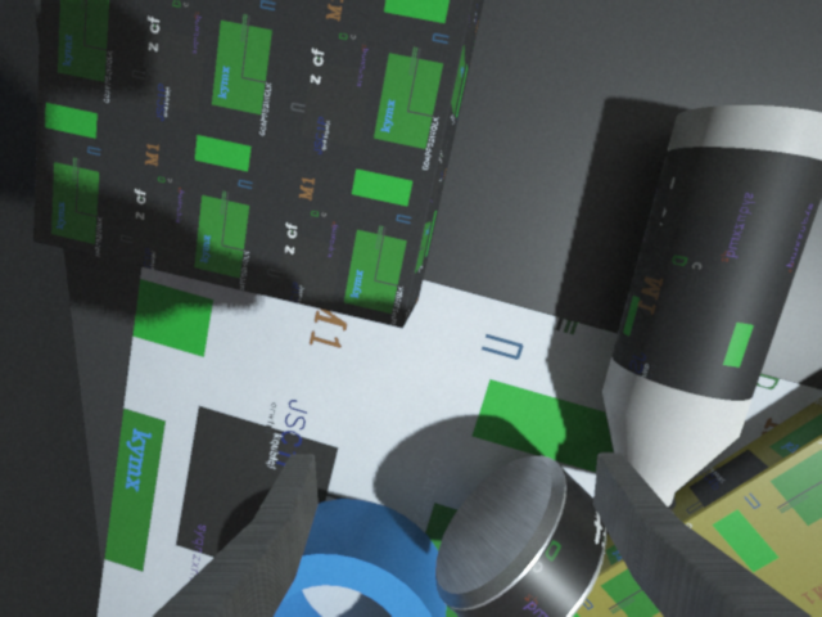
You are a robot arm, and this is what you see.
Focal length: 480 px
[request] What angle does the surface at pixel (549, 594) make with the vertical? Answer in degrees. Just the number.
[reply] 73
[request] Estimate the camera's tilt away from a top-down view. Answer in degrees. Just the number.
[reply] 14
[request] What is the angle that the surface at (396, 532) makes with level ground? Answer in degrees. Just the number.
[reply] 90
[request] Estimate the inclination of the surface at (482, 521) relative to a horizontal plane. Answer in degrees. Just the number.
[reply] 90
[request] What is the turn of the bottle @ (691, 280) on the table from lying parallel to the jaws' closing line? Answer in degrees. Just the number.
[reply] 80
